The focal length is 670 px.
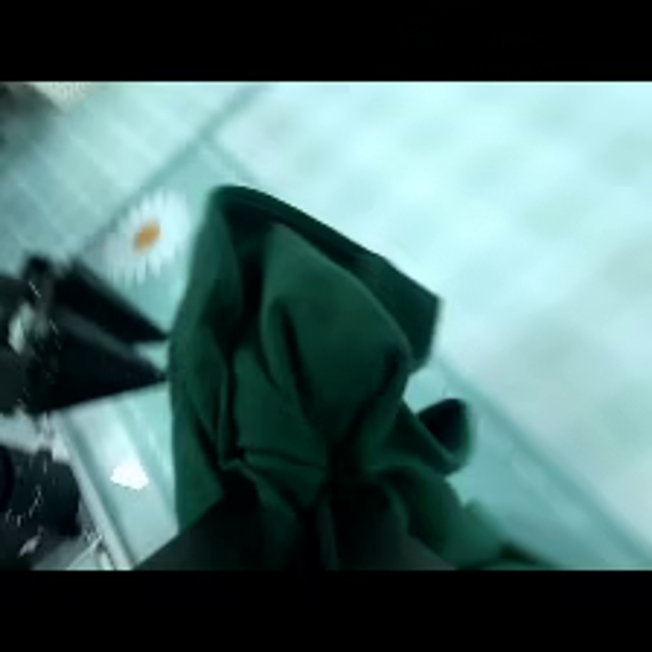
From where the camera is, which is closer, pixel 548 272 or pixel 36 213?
pixel 548 272

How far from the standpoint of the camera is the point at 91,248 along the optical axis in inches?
30.46

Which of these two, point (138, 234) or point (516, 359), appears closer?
point (516, 359)

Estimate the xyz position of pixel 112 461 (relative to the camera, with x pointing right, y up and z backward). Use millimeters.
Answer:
(-162, -94, -631)

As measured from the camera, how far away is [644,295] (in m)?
0.44

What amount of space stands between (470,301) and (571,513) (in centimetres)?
17.1

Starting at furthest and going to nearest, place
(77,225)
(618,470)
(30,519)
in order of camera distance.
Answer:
(77,225) > (30,519) > (618,470)

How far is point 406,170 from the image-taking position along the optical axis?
0.59 metres

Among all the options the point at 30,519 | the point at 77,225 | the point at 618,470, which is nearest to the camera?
the point at 618,470

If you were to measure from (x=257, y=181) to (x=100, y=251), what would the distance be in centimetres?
20.8

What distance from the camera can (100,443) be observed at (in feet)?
2.13

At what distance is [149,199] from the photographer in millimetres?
756

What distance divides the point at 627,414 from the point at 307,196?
348mm

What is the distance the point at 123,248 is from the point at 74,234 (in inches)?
4.00

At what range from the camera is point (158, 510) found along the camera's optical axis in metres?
0.58

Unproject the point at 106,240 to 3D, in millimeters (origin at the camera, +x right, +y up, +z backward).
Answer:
(-203, 140, -766)

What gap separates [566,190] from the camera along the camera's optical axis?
502mm

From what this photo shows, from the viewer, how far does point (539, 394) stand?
45.1cm

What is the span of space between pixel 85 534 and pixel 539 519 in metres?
0.39

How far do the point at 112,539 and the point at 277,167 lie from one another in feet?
1.28

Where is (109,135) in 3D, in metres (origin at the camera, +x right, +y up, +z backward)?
(-0.222, 0.290, -0.852)

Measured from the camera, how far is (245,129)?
0.72 meters
